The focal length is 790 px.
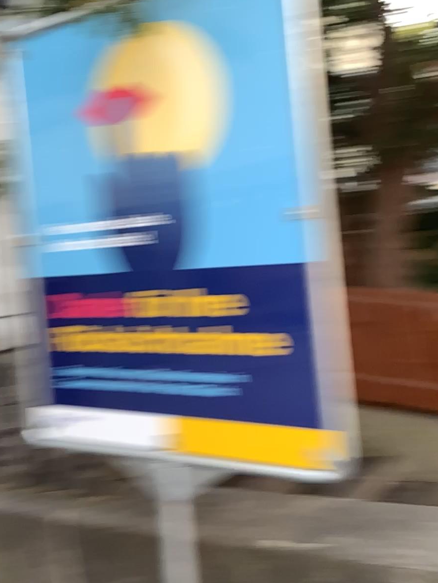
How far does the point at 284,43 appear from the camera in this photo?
5.95ft

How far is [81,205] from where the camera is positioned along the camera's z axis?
228 centimetres

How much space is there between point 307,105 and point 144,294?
0.71 meters

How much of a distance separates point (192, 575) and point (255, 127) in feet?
5.60

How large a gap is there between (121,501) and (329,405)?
160cm

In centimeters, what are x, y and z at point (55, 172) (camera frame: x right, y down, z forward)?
(-49, -35, 233)

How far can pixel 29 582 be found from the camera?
3.54m

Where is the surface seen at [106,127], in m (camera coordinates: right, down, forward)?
(-0.31, -0.46, 2.19)

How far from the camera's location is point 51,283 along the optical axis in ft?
7.85

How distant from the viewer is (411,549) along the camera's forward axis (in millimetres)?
2318

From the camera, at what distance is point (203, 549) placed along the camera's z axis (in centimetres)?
282

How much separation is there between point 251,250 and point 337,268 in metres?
0.22

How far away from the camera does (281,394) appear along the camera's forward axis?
1.95m

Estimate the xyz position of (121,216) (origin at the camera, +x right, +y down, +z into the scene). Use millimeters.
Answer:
(-270, -208, 2194)

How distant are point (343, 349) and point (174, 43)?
90 cm

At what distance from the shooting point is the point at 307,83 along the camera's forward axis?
179cm

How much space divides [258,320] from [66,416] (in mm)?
781

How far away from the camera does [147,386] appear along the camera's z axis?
221 centimetres
